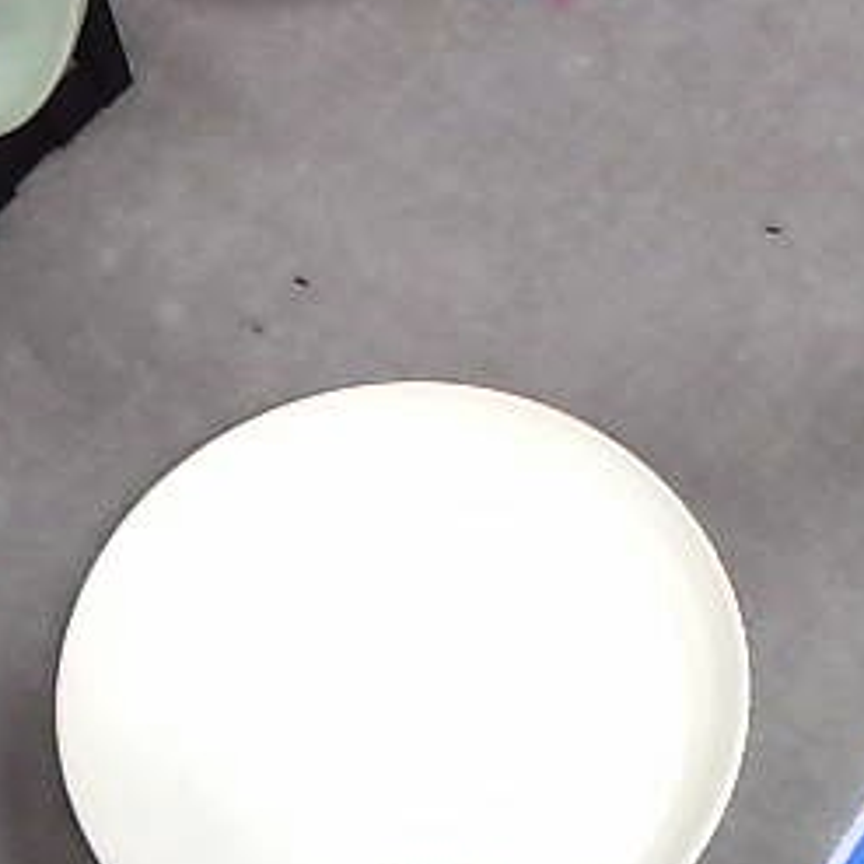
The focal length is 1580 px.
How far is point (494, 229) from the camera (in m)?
0.56
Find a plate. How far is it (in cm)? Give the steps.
Location: (414, 631)
Edge pixels: (56, 714), (746, 654)
Size in the image = sqrt((746 - 56)^2 + (714 - 654)^2) = 693 px
Physical size ≈ 20.4 cm
Distance = focal length * physical size / size in the image = 1580 * 20.4 / 693 = 46.5 cm
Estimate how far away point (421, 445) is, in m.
0.51
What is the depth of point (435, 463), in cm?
50.3
